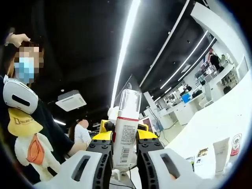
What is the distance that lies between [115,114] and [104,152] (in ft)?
0.590

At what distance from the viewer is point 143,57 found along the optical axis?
261.6 cm

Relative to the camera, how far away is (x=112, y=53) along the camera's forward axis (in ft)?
6.519

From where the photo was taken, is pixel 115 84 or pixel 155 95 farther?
pixel 155 95

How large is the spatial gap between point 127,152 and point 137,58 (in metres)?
2.819

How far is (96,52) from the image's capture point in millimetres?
1753

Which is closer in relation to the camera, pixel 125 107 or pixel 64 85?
pixel 125 107

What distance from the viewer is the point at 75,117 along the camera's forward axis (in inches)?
149.51

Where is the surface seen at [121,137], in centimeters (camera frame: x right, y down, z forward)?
(-0.5, 5.6, 9.8)

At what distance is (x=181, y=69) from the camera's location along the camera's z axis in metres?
4.371

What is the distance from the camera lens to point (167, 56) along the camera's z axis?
2.923m

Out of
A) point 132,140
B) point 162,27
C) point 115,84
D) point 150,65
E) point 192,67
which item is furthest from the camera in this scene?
point 192,67

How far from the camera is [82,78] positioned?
2189 millimetres

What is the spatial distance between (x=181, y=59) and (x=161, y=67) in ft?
4.848

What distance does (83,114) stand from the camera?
154.59 inches

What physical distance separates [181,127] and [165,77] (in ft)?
10.325

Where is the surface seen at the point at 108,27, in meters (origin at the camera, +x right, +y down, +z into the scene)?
(-0.346, -1.434, 1.329)

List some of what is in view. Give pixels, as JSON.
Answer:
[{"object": "upright white tube", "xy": [221, 155]}]
